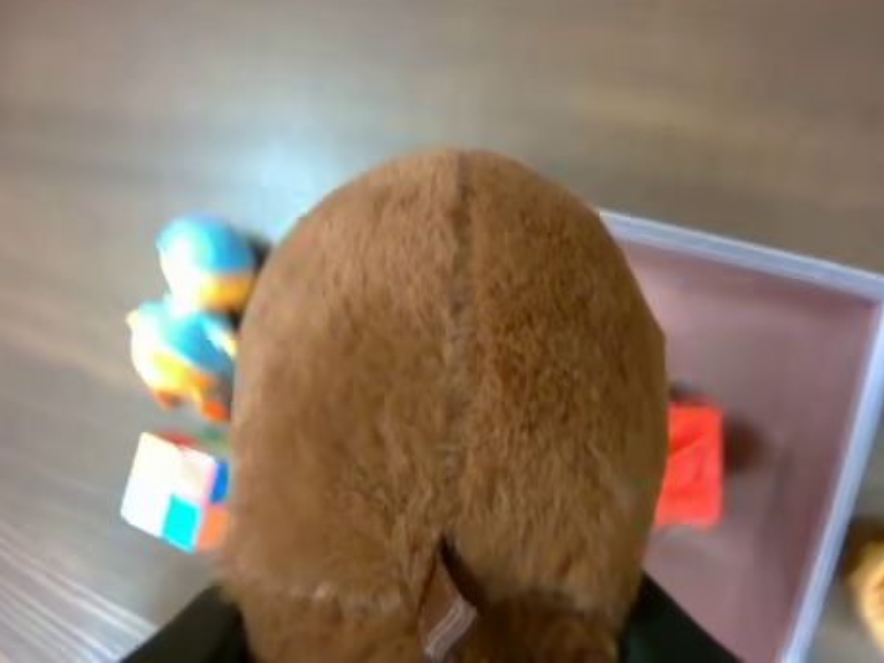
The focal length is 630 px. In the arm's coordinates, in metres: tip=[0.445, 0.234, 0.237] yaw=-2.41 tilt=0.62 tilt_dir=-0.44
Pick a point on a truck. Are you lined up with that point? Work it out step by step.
Truck: pixel (690, 460)
Spot straight below the gripper: (439, 543)
Error right in the picture ≈ 0.054 m
Error up in the picture ≈ -0.001 m
Picture right, in the arm's axes = (cos(yaw), sin(yaw)) = (cos(-2.41), sin(-2.41)) = (-0.744, -0.668)
Picture up, in the arm's axes = (-sin(yaw), cos(yaw)) = (0.668, -0.744)
Move = error right × picture right + error up × picture up = 0.054 × (-0.744, -0.668) + (-0.001) × (0.668, -0.744) = (-0.041, -0.035) m
Goal = tip + move = (0.445, 0.234) + (-0.041, -0.035) = (0.404, 0.199) m
Length of the move = √((-0.041)² + (-0.035)²) = 0.054 m
Lined up (within 0.02 m)? 0.054 ≥ 0.02, so no
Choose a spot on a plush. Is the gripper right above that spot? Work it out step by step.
Plush: pixel (446, 394)
Spot straight below the gripper: (439, 543)
Error right in the picture ≈ 0.006 m
Error up in the picture ≈ 0.022 m
Picture right, in the arm's axes = (cos(yaw), sin(yaw)) = (cos(-2.41), sin(-2.41)) = (-0.744, -0.668)
Picture up, in the arm's axes = (-sin(yaw), cos(yaw)) = (0.668, -0.744)
Move = error right × picture right + error up × picture up = 0.006 × (-0.744, -0.668) + 0.022 × (0.668, -0.744) = (0.010, -0.020) m
Goal = tip + move = (0.445, 0.234) + (0.010, -0.020) = (0.455, 0.214) m
Length of the move = √(0.010² + (-0.020)²) = 0.022 m
Lined up (within 0.02 m)? 0.022 ≥ 0.02, so no
